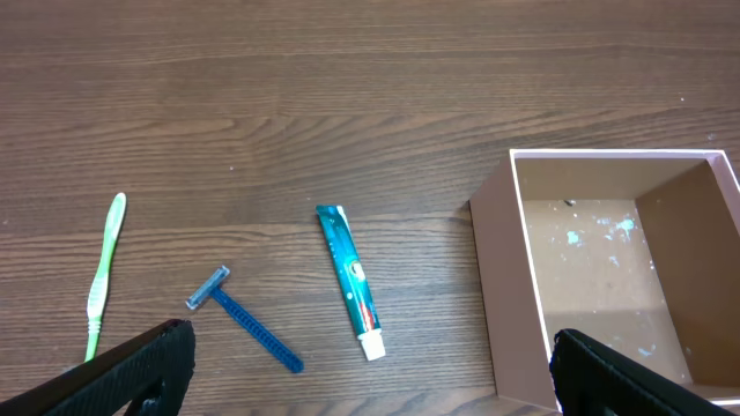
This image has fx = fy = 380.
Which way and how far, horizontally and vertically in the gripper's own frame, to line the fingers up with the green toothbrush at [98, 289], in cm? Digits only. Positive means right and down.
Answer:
-23.9, 13.5
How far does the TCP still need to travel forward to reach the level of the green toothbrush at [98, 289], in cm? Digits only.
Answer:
19.1
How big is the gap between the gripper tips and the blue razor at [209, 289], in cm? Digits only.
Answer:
27.6
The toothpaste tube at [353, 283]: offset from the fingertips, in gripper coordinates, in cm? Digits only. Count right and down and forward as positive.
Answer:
-1.5, 13.1, 19.5
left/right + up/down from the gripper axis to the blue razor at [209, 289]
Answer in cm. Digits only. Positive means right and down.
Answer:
-14.2, 13.6
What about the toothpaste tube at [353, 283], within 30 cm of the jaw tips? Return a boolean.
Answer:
true
